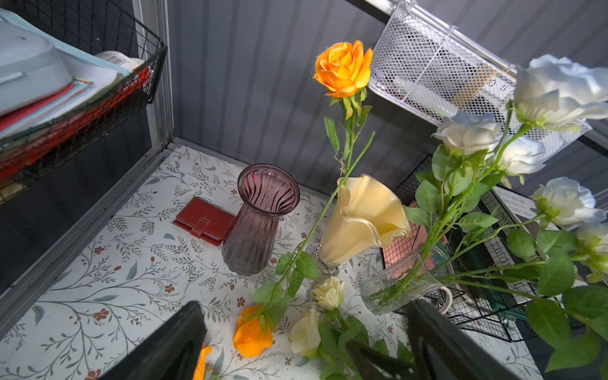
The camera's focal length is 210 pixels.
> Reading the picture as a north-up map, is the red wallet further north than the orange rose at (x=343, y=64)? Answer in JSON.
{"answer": "no"}
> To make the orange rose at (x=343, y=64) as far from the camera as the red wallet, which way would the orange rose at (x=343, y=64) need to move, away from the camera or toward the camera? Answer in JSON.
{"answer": "away from the camera"}
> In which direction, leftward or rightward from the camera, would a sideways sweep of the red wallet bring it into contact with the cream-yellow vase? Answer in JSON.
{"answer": "rightward"}
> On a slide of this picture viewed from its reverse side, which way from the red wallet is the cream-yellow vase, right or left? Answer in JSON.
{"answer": "left"}
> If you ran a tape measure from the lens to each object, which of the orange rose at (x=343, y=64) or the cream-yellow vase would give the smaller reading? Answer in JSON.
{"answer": "the orange rose"}
